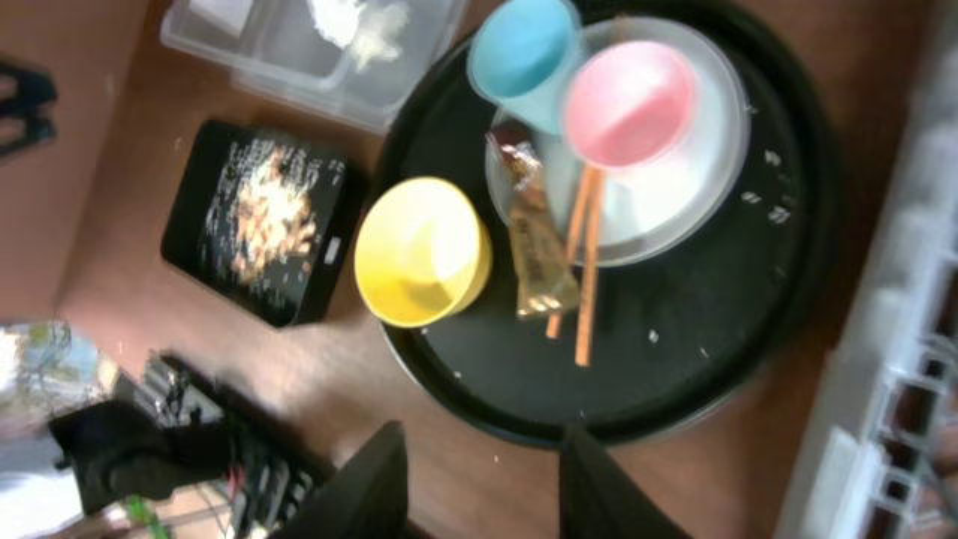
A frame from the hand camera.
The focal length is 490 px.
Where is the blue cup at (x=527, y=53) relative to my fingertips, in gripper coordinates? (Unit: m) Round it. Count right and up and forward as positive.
+0.04, +0.07, +0.31
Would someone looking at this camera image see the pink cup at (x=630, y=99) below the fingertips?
no
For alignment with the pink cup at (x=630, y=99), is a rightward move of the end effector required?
yes
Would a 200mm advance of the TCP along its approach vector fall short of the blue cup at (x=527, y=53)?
yes
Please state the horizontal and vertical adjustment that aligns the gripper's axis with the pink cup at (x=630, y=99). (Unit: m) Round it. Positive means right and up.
+0.09, +0.04
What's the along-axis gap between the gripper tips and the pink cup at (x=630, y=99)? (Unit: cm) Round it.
23
